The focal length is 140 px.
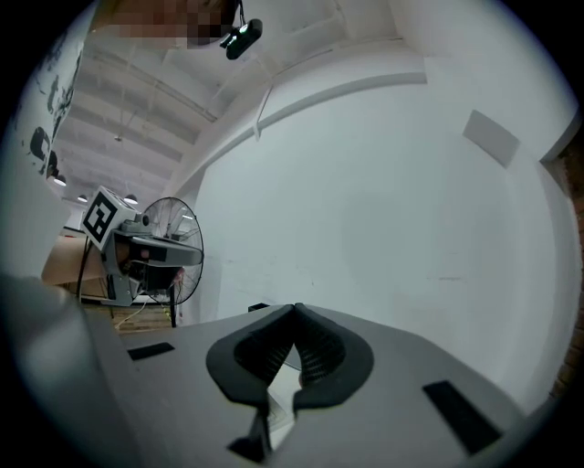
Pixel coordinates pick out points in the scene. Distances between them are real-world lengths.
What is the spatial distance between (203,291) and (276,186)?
3.620 feet

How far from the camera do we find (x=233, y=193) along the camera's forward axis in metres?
1.09

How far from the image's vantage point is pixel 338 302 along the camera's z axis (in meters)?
0.49

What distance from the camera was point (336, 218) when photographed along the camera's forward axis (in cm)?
57.2

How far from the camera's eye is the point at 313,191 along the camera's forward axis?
0.67 m

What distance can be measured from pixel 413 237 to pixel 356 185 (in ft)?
1.03

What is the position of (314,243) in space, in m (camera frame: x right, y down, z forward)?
(0.095, 0.044, 0.602)

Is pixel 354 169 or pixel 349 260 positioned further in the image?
pixel 354 169

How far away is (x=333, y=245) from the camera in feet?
1.81

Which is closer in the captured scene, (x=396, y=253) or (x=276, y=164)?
(x=396, y=253)

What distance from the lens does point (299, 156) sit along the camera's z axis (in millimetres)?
773

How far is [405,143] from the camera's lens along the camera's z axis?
460mm

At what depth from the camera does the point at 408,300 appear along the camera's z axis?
0.36 meters

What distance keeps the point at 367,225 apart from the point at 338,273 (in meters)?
0.22

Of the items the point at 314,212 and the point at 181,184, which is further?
the point at 181,184

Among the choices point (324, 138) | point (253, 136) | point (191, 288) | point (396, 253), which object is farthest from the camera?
point (253, 136)

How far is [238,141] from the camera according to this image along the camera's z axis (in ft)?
4.24

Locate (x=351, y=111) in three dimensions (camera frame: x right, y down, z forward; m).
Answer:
(0.362, -0.748, 0.645)

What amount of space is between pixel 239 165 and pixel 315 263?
112.6 centimetres

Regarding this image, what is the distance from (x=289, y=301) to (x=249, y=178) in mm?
903

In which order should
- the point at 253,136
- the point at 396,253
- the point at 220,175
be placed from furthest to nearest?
the point at 220,175, the point at 253,136, the point at 396,253

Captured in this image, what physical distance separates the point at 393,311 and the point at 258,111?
1.87 m

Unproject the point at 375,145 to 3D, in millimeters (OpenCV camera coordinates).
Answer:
(396, -421, 537)
